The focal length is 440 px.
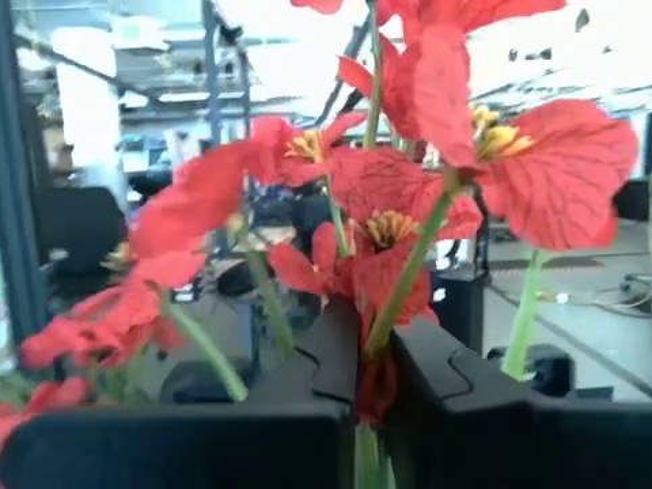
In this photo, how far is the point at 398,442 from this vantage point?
0.080m

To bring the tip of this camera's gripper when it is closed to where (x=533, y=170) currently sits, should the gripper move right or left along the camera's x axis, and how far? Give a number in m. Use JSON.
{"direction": "right", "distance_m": 0.036}

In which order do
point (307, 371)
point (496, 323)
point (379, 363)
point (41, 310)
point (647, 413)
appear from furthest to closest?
point (496, 323)
point (41, 310)
point (379, 363)
point (307, 371)
point (647, 413)

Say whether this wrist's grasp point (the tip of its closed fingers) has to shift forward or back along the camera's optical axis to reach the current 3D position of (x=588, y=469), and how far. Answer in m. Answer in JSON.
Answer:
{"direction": "back", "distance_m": 0.074}

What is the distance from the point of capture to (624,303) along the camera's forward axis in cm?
340.0

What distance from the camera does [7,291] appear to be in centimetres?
43.0

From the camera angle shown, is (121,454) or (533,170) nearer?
(121,454)

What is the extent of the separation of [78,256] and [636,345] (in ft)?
11.295

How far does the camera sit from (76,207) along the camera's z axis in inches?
103.37

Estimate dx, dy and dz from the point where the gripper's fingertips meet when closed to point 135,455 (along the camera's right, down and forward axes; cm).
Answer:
(-2.2, -0.1, -7.5)

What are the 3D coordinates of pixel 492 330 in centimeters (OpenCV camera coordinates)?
(109.8, 56.9, 294.0)

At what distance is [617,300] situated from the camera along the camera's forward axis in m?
3.463

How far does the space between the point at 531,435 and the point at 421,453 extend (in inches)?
1.28

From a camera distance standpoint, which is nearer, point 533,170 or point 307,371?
point 307,371

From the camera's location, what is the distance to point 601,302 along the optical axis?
3458 millimetres

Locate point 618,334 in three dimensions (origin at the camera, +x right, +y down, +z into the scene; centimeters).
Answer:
(190.4, 58.8, 290.8)

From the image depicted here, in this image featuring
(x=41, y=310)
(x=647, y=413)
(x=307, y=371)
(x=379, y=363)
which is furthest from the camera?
(x=41, y=310)

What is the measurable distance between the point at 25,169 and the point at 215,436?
494 mm

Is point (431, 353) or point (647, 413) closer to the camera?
point (647, 413)

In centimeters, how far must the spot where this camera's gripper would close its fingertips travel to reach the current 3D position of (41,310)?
44.6

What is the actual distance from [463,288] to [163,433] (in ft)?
7.790

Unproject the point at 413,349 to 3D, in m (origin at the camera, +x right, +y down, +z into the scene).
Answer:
(0.015, 0.018, 0.074)

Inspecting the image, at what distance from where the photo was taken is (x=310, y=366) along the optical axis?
6.9 centimetres

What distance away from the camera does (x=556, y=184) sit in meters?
0.090

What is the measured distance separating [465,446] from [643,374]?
9.787 ft

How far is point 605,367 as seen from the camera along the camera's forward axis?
250.0 centimetres
